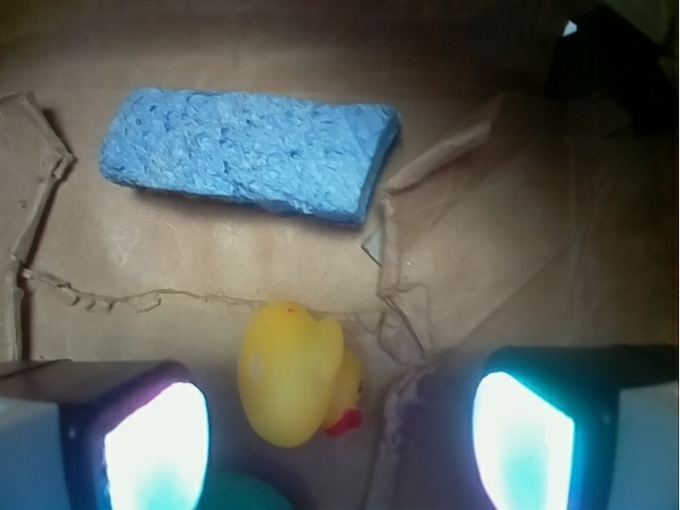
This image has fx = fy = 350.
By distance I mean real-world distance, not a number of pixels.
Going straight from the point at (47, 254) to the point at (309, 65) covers 94mm.
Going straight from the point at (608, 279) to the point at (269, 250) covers 95mm.
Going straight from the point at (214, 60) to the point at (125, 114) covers 33mm.
